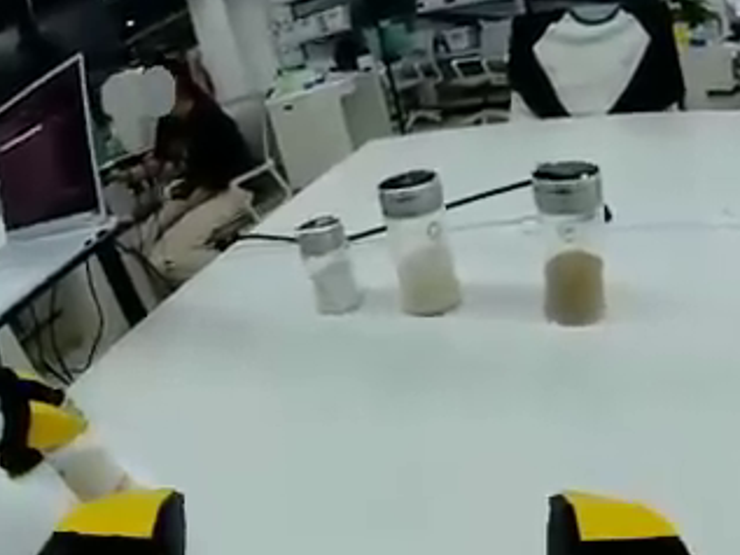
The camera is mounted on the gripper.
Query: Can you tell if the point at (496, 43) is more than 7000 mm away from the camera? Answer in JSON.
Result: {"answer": false}
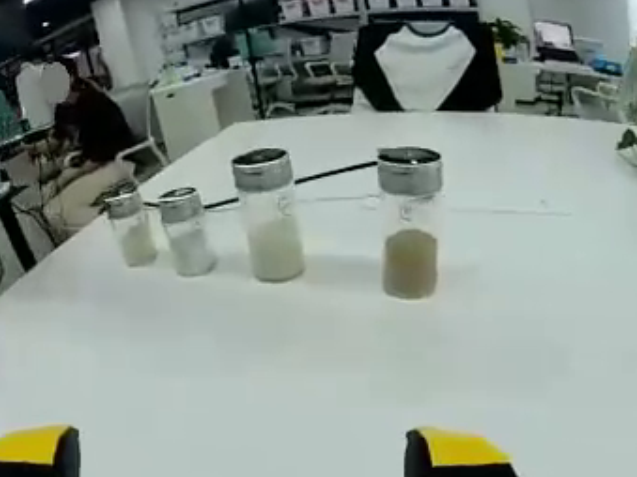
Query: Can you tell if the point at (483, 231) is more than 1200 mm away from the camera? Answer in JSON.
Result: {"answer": false}
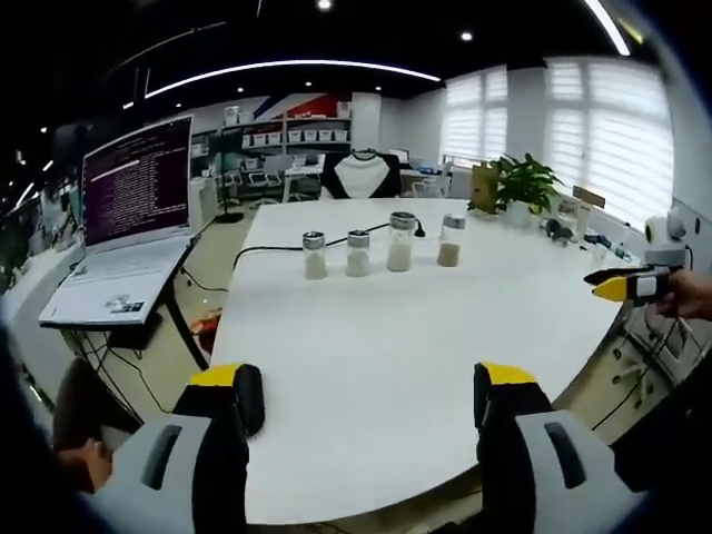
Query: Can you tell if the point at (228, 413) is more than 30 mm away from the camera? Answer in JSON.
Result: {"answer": true}
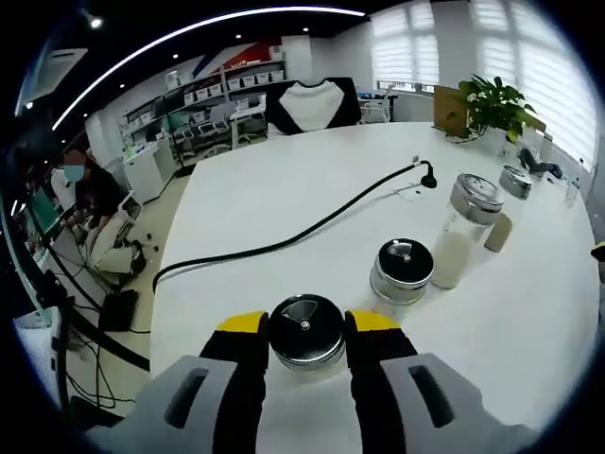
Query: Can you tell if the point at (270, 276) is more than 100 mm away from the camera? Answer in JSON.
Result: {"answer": true}
